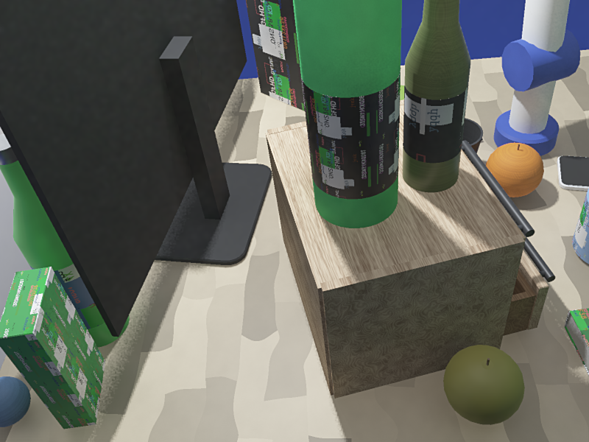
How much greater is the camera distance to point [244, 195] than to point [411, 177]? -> approx. 12.2 inches
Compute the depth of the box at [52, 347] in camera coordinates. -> approx. 24.1 inches
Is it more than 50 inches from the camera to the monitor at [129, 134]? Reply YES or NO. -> NO
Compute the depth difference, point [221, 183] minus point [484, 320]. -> approx. 10.1 inches
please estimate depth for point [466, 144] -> approx. 30.0 inches
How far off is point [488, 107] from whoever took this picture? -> approx. 41.8 inches
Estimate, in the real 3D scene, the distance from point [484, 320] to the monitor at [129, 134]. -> approx. 17.3 inches
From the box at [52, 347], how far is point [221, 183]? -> approx. 14.8 inches
